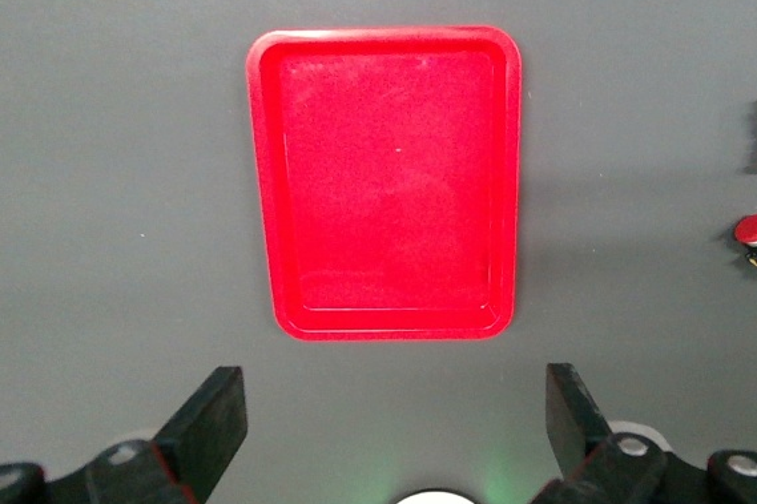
What's the forward offset of the red tray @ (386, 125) from the fingertips along the tool axis? Round it. 0.38 metres.
Lateral offset, tool tip to the red tray? Round it. Left: 0.04 metres.
Identify whether the end effector should move up or down in the wrist image to point at the red tray. Up.
